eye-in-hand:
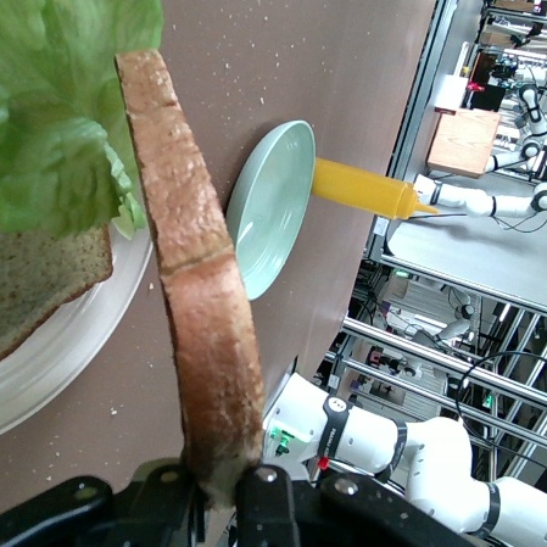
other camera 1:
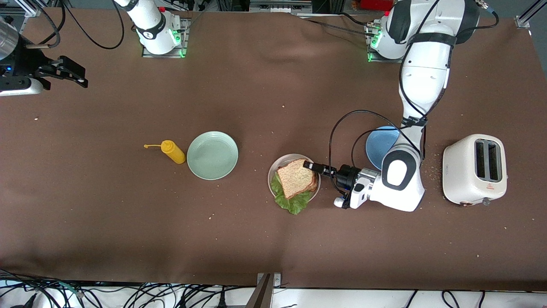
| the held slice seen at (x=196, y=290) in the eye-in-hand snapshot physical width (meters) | 0.016 |
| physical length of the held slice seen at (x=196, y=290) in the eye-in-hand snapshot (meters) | 0.118 |
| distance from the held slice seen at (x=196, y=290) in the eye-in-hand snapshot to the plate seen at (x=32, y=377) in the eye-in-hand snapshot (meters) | 0.196 |
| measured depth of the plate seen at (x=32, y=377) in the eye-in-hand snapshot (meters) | 0.252 |
